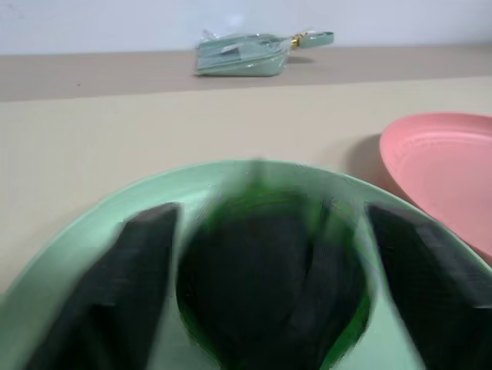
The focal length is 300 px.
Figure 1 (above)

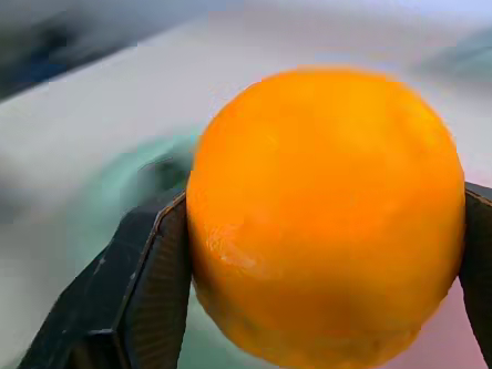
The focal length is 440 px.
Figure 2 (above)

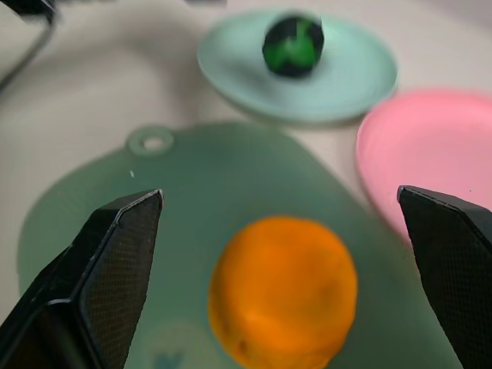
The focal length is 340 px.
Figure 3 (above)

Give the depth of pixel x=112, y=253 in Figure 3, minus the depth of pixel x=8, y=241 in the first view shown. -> -0.080 m
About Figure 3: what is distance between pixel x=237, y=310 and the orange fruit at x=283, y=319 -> 0.019 m
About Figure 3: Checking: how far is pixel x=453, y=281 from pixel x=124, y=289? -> 0.072 m
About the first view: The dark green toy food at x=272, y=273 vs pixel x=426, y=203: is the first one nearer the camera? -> yep
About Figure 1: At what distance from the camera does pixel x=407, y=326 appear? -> 0.075 m
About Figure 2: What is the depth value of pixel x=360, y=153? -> 0.076 m
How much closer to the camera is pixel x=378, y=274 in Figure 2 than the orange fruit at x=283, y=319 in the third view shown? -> 0.065 m
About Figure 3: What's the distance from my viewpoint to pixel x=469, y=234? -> 0.070 m
